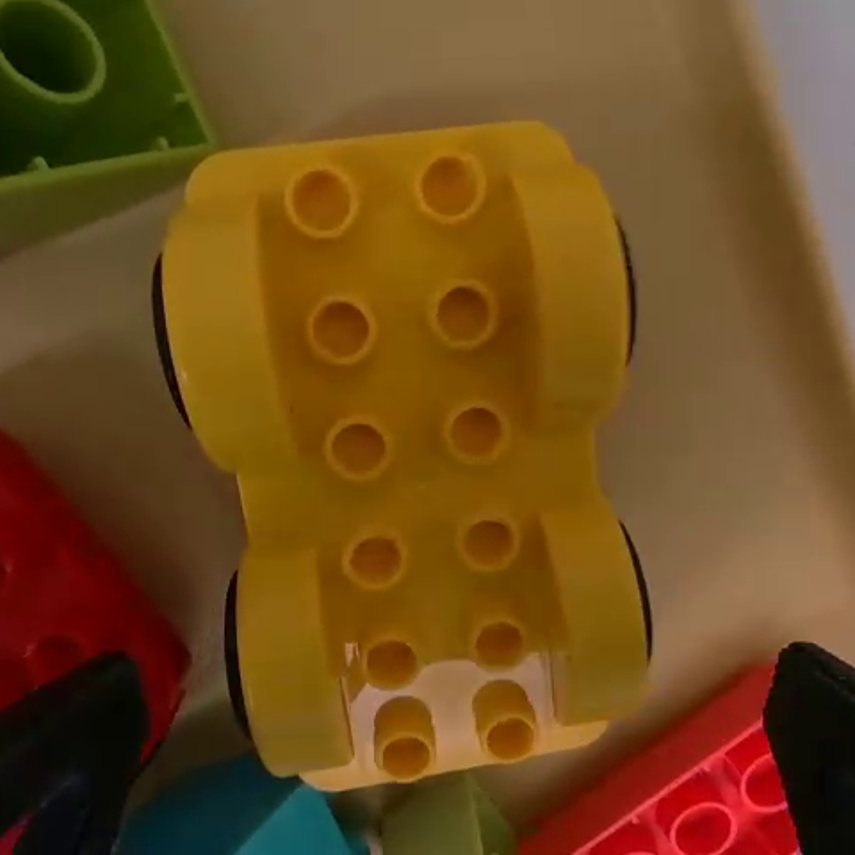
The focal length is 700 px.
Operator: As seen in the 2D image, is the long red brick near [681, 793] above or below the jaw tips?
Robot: Below.
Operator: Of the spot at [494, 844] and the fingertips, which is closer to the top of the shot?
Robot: The fingertips.
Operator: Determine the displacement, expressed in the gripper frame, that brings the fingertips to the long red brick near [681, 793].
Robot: Right 42 millimetres, down 44 millimetres and forward 16 millimetres.
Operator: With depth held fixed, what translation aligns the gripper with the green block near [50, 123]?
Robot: Left 50 millimetres and up 70 millimetres.
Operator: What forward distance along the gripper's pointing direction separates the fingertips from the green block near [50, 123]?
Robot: About 23 millimetres.
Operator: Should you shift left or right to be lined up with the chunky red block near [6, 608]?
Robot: Left.
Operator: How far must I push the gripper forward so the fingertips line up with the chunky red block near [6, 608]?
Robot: About 9 millimetres.
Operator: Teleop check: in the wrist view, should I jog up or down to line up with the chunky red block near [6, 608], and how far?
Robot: Up 5 millimetres.
